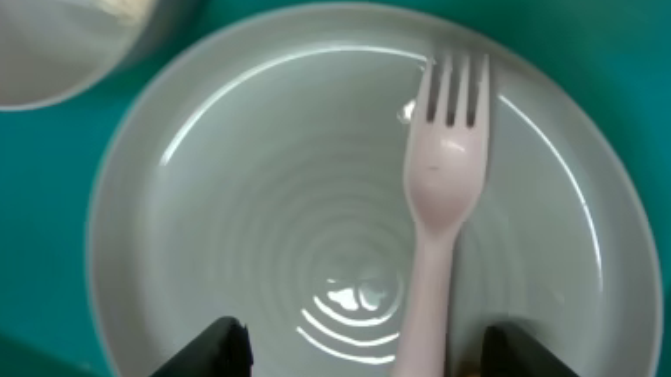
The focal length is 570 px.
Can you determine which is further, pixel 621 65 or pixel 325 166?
pixel 325 166

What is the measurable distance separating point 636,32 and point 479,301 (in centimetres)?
9.8

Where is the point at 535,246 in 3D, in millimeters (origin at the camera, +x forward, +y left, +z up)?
(180, -64, -19)

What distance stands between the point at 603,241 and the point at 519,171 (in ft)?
0.108

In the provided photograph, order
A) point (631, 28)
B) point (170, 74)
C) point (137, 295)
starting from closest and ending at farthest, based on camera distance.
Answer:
point (631, 28)
point (170, 74)
point (137, 295)

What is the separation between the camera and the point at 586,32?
16.3cm

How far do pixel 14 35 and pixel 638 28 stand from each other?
208mm

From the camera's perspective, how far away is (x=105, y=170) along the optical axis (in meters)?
0.197

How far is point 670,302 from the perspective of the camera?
0.562ft

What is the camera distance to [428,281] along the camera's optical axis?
193 millimetres

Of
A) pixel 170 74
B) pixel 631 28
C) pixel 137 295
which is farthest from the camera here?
pixel 137 295

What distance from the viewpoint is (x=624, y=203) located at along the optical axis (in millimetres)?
162

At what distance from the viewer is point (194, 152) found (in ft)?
0.661

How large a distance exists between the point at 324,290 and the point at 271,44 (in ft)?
0.286

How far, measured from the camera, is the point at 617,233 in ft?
0.549

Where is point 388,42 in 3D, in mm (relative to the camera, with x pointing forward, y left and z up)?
(171, -16, 45)

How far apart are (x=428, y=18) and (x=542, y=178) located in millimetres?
61

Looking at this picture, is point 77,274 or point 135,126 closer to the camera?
point 135,126

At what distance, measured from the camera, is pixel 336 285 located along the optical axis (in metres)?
0.202

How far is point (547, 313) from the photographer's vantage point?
0.604 ft

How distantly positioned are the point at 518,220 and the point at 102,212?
5.58 inches

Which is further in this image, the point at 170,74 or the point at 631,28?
the point at 170,74

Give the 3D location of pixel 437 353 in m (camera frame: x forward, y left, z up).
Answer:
(0.198, -0.035, -0.056)
